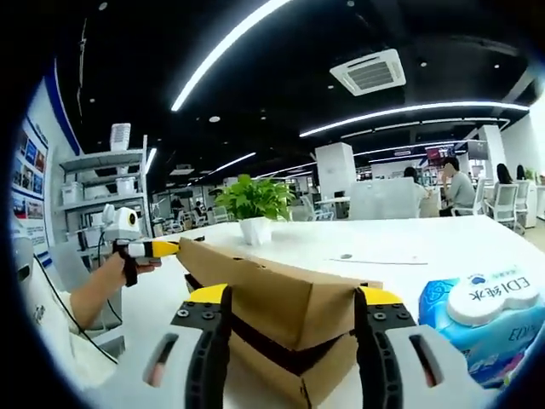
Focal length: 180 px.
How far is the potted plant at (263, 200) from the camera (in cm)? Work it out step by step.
Real span ≈ 26.8 cm
Endpoints: (239, 220), (284, 184)
Span in pixels = √((284 - 239)² + (220 - 184)²) = 58 px
Depth = focal length · real span / span in pixels = 180 · 26.8 / 58 = 83.2 cm
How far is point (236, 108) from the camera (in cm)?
275.1
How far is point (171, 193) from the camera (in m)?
5.01
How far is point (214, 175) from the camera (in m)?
5.46
